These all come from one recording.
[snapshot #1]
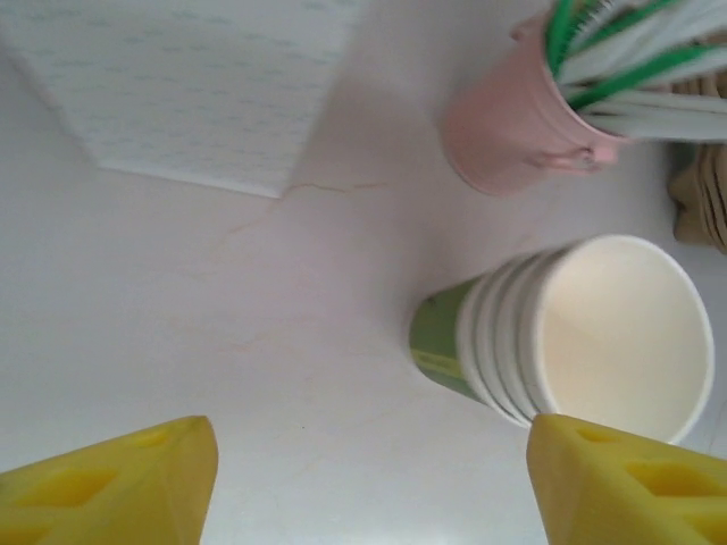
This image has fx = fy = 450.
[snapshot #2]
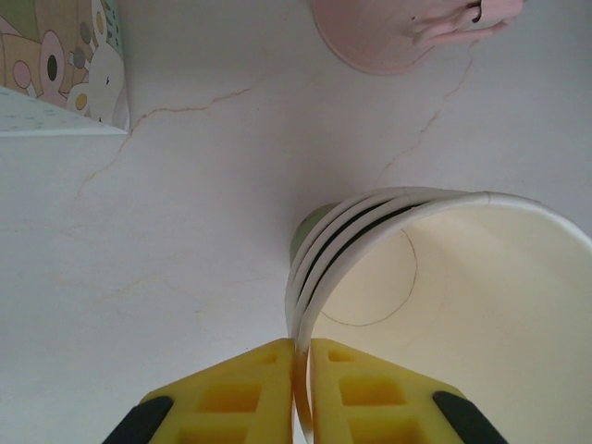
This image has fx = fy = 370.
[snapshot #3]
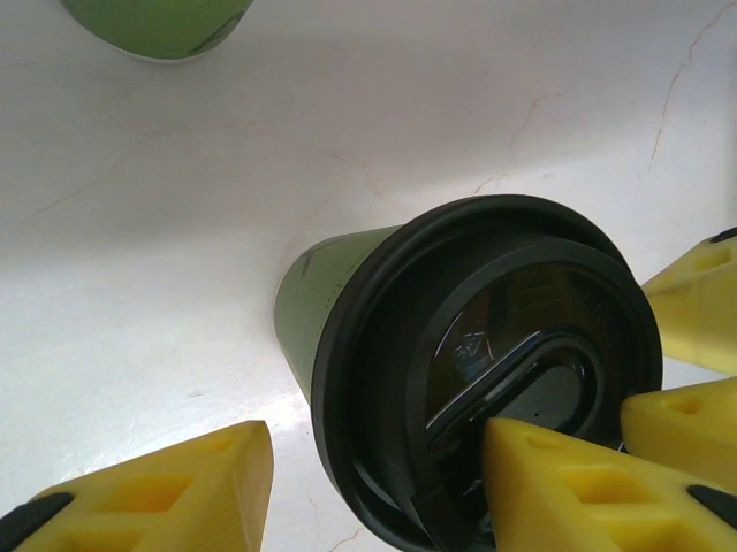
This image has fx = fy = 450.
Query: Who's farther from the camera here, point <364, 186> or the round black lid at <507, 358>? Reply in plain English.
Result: Point <364, 186> sits farther back.
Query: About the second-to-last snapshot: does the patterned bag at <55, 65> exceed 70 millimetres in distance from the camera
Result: yes
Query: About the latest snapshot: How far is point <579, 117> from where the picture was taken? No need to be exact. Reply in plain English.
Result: That's 256 millimetres.
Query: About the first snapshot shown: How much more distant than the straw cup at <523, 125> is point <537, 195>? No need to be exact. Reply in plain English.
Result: About 99 millimetres.
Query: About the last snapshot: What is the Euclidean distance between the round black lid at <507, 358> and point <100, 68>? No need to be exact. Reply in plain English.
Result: I get 167 millimetres.
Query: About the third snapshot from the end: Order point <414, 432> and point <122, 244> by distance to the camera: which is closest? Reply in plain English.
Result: That's point <122, 244>.
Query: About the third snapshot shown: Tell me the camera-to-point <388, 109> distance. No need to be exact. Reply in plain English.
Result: I'd estimate 206 millimetres.
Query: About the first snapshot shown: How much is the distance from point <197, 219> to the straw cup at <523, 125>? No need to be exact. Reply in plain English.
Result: Best guess: 209 millimetres.
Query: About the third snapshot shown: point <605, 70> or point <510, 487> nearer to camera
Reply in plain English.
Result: Point <510, 487>, by the look of it.
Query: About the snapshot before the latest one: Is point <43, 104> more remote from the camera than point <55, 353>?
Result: no
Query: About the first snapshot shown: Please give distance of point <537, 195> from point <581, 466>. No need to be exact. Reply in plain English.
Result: That's roughly 327 millimetres.
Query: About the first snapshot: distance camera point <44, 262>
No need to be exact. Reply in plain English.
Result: Close to 252 millimetres.
